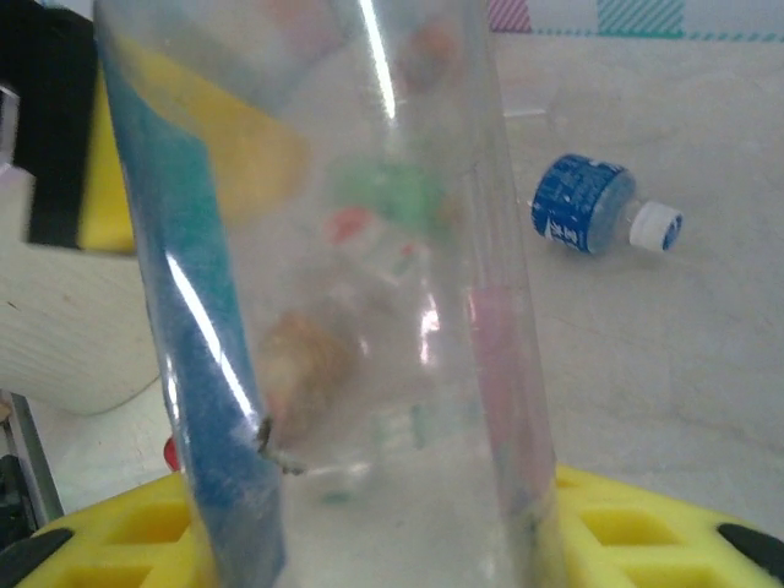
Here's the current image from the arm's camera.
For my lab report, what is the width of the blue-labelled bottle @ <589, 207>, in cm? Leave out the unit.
5.9

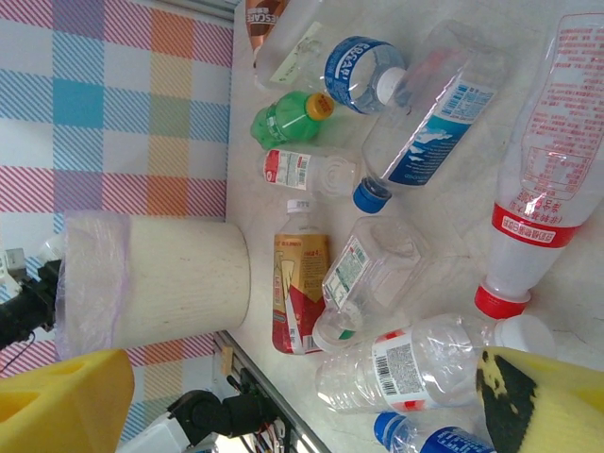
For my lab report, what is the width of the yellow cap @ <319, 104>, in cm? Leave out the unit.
3.2

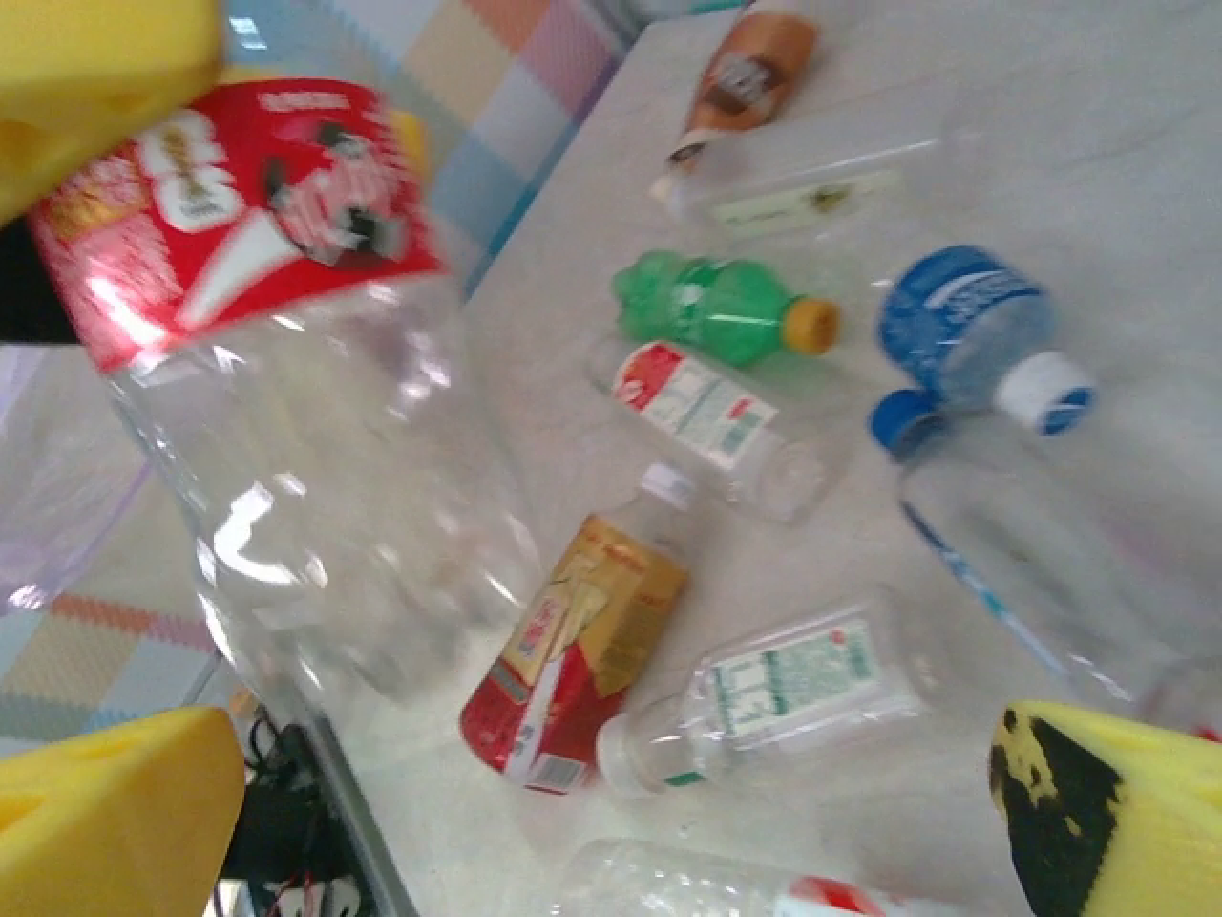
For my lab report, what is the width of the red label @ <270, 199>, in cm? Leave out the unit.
2.8

